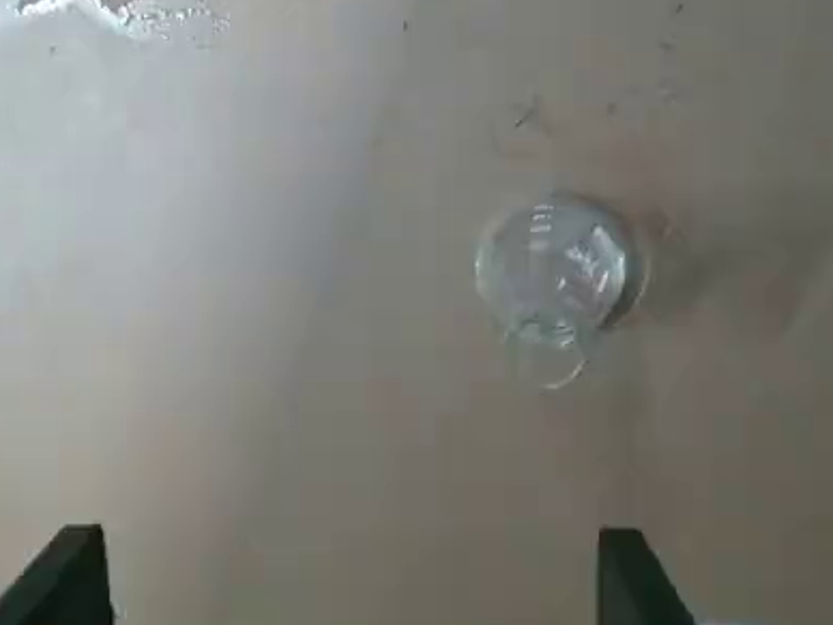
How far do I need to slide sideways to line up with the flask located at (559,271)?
Right by 4 in
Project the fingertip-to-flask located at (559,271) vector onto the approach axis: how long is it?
13 in
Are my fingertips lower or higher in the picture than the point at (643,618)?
Higher
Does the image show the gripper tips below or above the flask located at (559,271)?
Below
